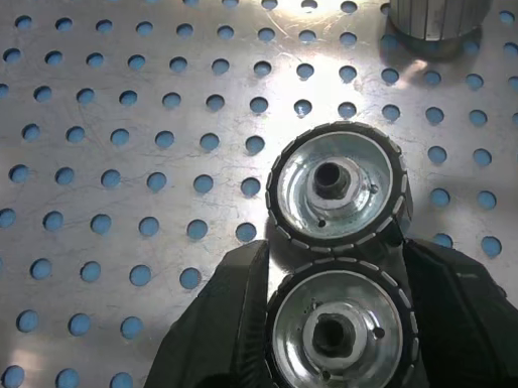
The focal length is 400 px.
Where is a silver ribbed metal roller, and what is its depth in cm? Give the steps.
Location: (433, 7)
Edges: (390, 8), (489, 8)
Apparent size = 489 − 390 = 99 px
True size ≈ 3.4 cm
Distance from the camera = focal length × true size / apparent size = 400 × 3.4 / 99 = 13.7 cm
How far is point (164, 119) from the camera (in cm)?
14.0
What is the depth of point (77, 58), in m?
0.151
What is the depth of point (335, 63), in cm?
14.4
